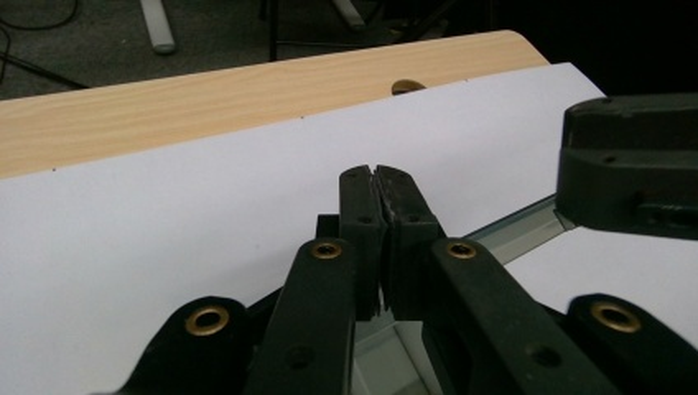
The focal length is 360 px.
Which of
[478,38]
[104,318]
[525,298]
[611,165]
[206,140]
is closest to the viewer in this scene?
[525,298]

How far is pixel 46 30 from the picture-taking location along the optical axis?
1.146m

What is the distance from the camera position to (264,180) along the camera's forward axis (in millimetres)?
295

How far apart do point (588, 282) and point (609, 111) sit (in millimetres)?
260

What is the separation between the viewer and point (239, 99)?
1.186 feet

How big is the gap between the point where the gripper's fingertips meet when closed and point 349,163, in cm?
21.5

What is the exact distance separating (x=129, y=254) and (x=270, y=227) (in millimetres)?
98

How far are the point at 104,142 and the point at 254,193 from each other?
0.473 feet

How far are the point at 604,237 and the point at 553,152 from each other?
101 millimetres

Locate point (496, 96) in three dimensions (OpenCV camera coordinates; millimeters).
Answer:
(170, -117, 411)

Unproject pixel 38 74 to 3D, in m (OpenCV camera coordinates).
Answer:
(-0.923, -0.365, 1.054)

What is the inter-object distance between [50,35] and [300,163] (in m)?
1.329

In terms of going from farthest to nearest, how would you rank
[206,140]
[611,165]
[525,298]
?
[206,140], [611,165], [525,298]

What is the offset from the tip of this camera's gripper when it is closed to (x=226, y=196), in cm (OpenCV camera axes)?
(-10.1, 0.4, 17.3)

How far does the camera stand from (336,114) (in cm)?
34.8

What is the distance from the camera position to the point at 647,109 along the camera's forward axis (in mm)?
103

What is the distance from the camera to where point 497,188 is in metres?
0.342

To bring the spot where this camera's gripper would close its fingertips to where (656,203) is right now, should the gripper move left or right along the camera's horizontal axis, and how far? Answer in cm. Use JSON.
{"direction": "right", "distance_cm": 7.3}

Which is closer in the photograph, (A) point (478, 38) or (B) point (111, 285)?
(B) point (111, 285)

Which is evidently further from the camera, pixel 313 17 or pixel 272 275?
pixel 313 17

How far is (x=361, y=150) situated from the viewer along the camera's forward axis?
0.331 meters

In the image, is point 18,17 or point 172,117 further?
point 18,17

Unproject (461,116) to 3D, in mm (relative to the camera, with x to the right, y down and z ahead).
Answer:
(121, -87, 382)

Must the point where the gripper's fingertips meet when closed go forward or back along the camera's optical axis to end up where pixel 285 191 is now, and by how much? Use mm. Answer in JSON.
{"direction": "forward", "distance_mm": 186}

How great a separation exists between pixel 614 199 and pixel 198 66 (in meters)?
1.337

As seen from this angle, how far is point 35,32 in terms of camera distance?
3.722ft

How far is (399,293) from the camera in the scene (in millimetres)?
88
